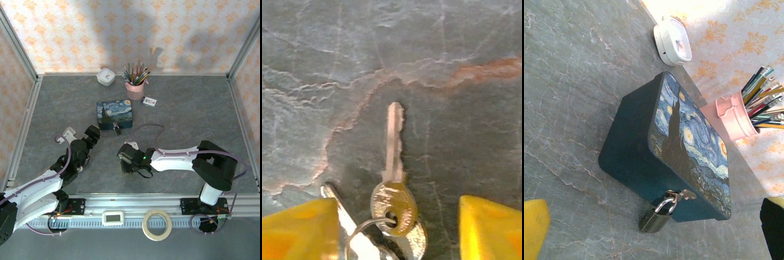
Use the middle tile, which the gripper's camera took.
Q: Looking at this frame, how far are the fingertips from the key seen at (394, 137)? Measure in mm. Format: JSON
A: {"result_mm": 22}
